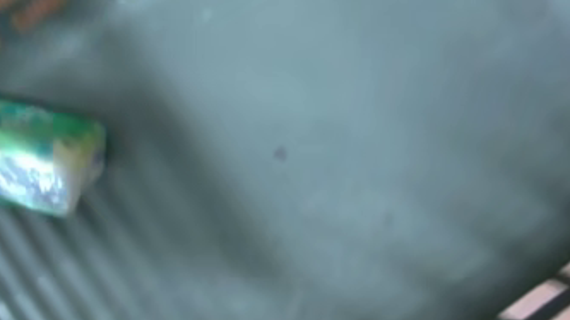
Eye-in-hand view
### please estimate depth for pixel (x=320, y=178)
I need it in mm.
Somewhere near 278 mm.

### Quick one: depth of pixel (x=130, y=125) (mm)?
About 265 mm from the camera.

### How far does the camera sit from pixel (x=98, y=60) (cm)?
It's roughly 26.2 cm from the lens.

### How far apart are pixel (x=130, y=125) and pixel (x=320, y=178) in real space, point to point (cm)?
9.7 cm or so.

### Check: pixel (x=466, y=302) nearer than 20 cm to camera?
no

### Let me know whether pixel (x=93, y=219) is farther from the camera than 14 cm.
yes

